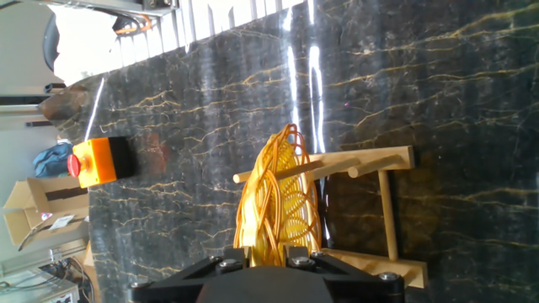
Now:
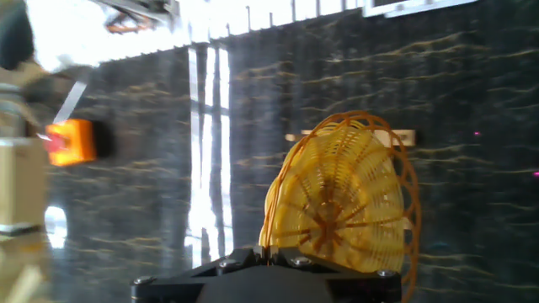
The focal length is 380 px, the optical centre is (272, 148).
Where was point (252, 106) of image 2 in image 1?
[265, 119]
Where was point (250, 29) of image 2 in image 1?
[255, 17]
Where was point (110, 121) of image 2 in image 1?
[132, 137]
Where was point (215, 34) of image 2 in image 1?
[217, 29]
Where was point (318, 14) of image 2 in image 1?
out of view
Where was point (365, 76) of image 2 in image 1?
[410, 73]
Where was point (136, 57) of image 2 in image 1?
[144, 62]
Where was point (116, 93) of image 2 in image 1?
[132, 104]
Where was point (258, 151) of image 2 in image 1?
hidden
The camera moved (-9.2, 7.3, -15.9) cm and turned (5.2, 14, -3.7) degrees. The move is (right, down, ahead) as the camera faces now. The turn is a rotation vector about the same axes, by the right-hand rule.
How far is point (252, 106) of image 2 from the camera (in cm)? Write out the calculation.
Same point in image 1: (265, 119)
Lens distortion: small
Without the rotation = (265, 119) rotated by (-5.2, -14, 3.7) degrees = (171, 150)
Parallax in x = 171 - 252 = -81 px
Pixels from centre = 171 - 272 = -101 px
Depth = (focal length × move right - pixels from centre × move ahead) / parallax = (380 × (-9.2) - (-101) × (-15.9)) / (-81) = (-3496 - 1605.9) / (-81) = -5101.9 / (-81) = 63.0 cm
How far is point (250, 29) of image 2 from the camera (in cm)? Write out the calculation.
Same point in image 1: (255, 17)
Lens distortion: small
Without the rotation = (255, 17) rotated by (-5.2, -14, 3.7) degrees = (168, 47)
Parallax in x = 168 - 250 = -82 px
Pixels from centre = 168 - 272 = -104 px
Depth = (focal length × move right - pixels from centre × move ahead) / parallax = (380 × (-9.2) - (-104) × (-15.9)) / (-82) = (-3496 - 1653.6) / (-82) = -5149.6 / (-82) = 62.8 cm
